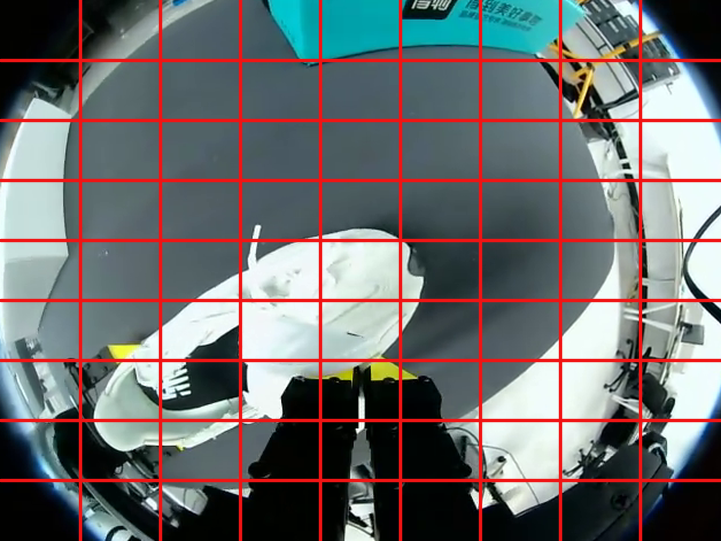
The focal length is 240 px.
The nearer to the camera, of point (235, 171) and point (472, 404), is point (235, 171).
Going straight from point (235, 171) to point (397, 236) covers 5.9 inches.
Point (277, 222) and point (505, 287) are 8.7 inches apart.
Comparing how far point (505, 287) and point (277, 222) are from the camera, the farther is point (505, 287).
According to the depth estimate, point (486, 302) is 8.3 inches from the camera.
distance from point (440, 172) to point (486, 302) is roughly 5.1 inches
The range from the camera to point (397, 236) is 7.7 inches.
